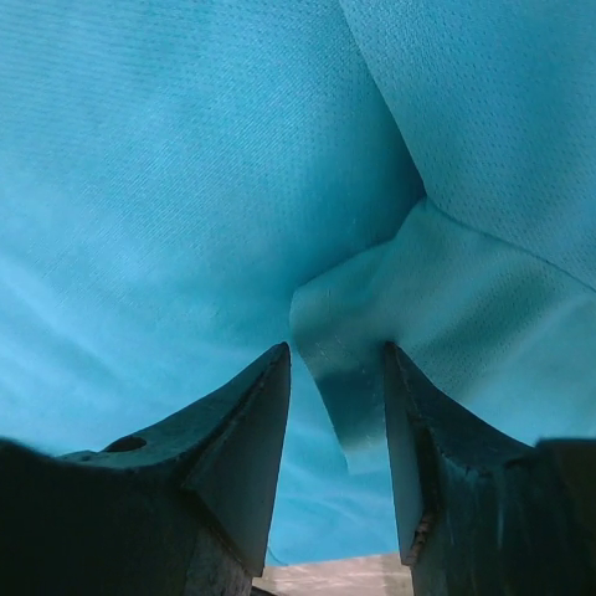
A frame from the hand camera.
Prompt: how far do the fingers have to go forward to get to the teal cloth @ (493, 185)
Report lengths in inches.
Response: 0.5 in

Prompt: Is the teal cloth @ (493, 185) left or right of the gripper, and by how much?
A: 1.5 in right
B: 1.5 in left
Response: A

